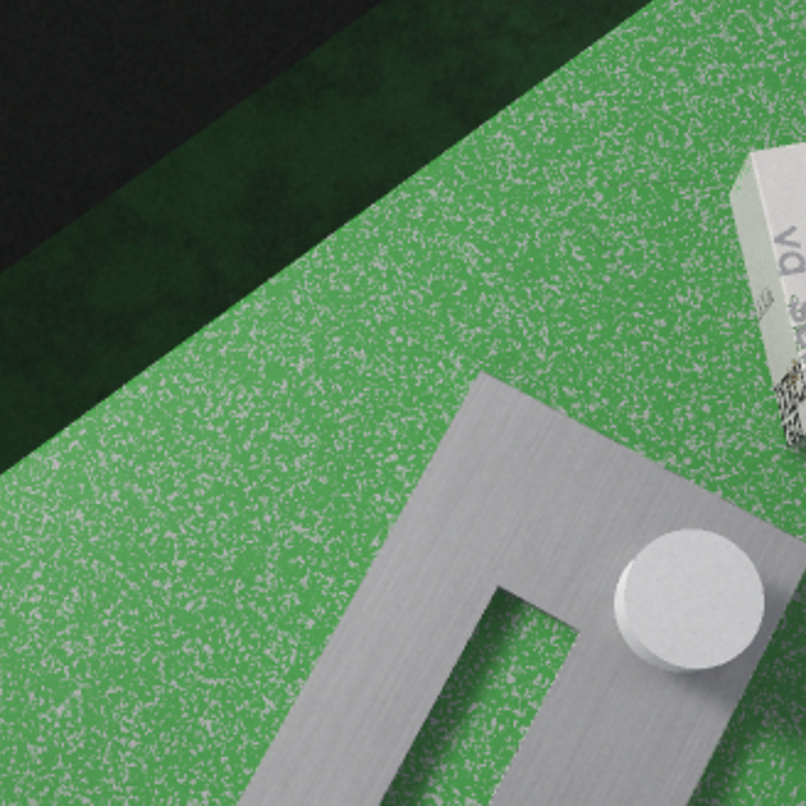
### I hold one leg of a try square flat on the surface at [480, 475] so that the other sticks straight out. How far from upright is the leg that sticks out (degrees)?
0 deg.

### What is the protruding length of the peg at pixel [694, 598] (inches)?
1.1 inches.

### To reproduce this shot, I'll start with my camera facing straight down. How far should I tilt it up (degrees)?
12 deg.

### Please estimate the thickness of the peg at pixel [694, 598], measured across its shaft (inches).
1.5 inches.

